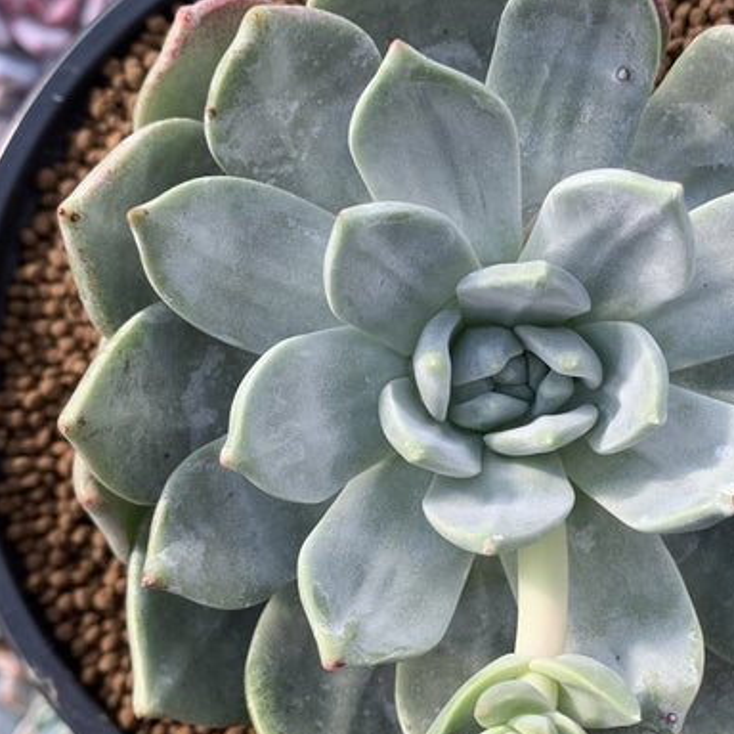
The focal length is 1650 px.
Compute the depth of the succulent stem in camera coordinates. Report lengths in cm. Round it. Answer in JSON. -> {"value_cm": 21}
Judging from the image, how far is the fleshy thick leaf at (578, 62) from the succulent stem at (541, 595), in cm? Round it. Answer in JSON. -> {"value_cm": 7}
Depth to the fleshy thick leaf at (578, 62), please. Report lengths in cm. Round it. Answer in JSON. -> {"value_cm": 23}
